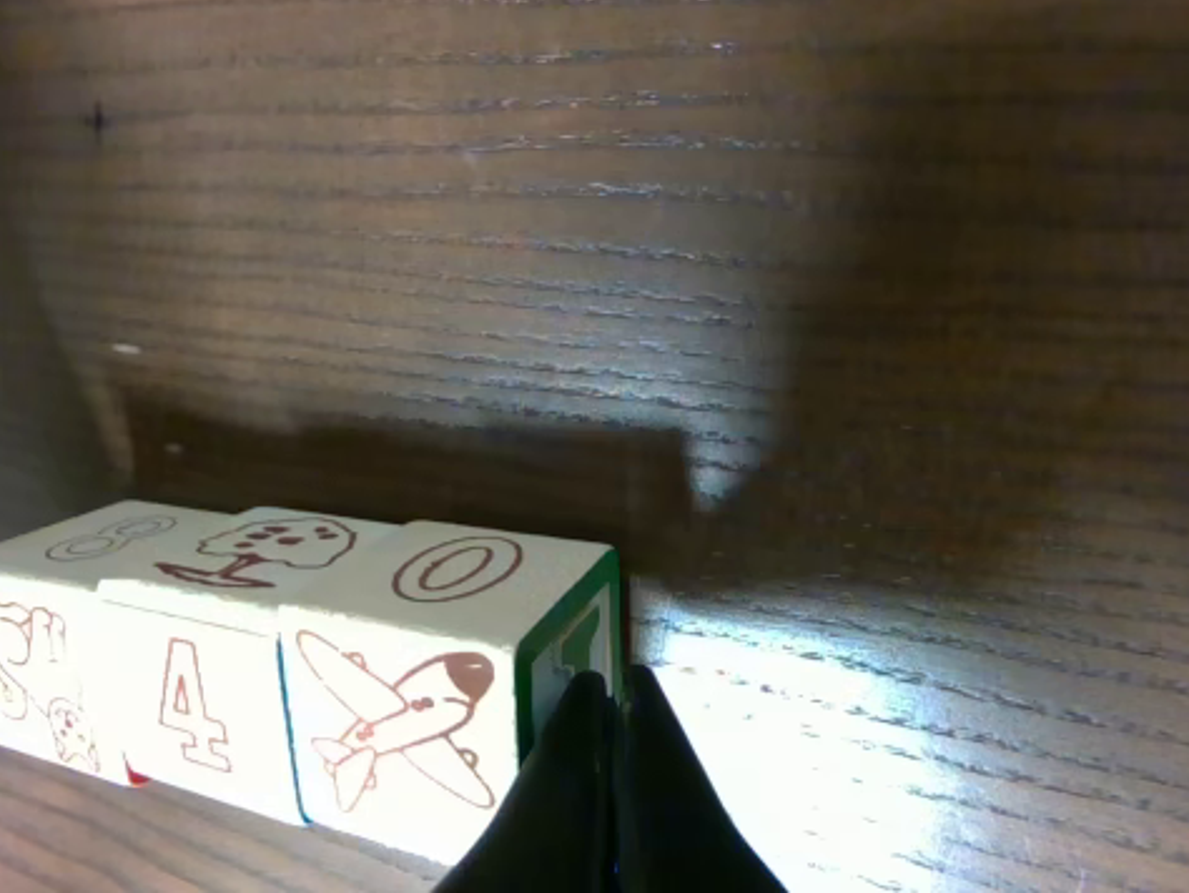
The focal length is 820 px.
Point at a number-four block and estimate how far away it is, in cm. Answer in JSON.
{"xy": [166, 618], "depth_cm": 9.6}
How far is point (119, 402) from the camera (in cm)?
13.4
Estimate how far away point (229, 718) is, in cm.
9.5
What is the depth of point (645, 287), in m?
0.10
